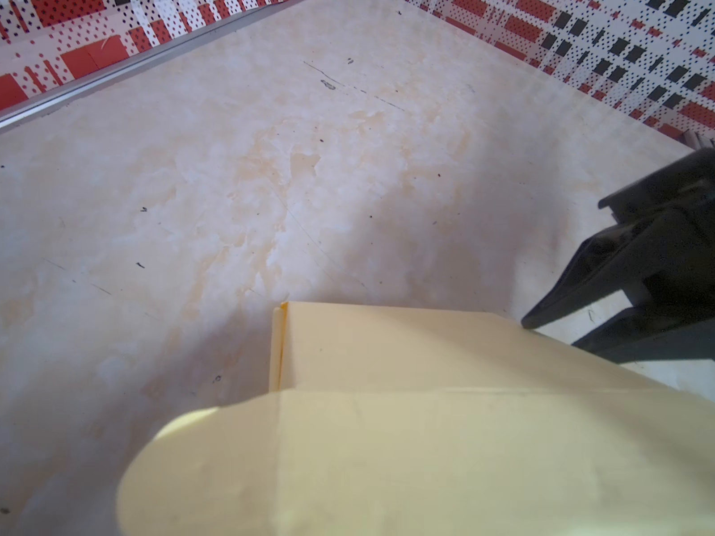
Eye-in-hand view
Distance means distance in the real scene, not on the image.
The distance from point (x=407, y=241) to point (x=490, y=203) is 4.9 inches.
The distance from the camera to point (x=355, y=40) minus the distance to point (x=101, y=235) comes out to 9.8 inches.
Measured point to point, point (x=101, y=235) and point (x=596, y=148) are 24.6 inches apart.
The photo places point (x=490, y=203) at a depth of 13.3 inches.
Comparing how far point (x=596, y=148) and point (x=407, y=241) are from the camera, the farther is point (x=596, y=148).
The Euclidean distance from point (x=192, y=381) to point (x=355, y=40) measures 19.2 inches.
Looking through the camera, point (x=192, y=381) is about 7.0 inches away.
